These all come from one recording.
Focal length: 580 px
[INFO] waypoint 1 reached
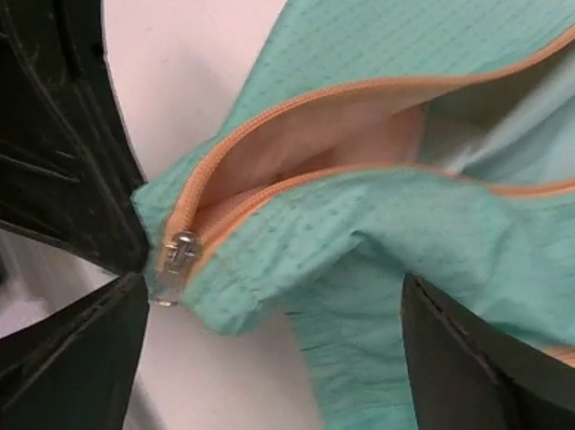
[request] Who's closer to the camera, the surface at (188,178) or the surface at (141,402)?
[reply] The surface at (188,178).
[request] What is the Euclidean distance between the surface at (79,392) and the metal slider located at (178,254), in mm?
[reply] 89 mm.
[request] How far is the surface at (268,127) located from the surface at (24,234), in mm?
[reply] 94 mm.
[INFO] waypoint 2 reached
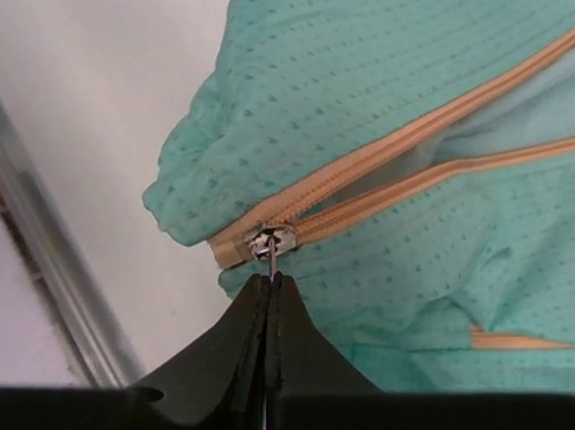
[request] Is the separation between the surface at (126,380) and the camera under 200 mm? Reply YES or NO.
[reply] NO.
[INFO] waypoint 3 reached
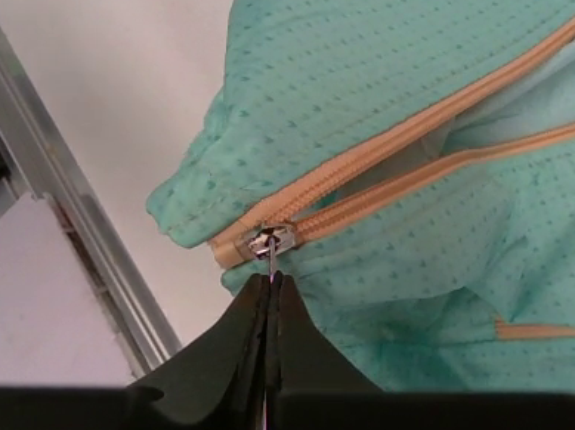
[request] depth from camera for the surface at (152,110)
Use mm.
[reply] 377 mm.
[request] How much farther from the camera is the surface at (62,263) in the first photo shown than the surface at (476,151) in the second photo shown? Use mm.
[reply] 121 mm.
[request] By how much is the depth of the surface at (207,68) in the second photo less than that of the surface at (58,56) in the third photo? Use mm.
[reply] 74 mm.
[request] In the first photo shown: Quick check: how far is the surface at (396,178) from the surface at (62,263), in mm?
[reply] 269 mm.
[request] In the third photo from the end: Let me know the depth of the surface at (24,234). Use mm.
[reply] 204 mm.
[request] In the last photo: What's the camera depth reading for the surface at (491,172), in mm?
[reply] 261 mm.
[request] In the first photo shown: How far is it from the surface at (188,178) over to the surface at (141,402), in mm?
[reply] 208 mm.
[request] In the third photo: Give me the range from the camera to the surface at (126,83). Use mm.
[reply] 385 mm.
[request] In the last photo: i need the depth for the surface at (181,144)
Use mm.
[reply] 370 mm.
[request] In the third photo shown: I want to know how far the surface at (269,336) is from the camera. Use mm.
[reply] 102 mm.
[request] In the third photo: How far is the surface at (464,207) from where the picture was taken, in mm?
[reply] 228 mm.
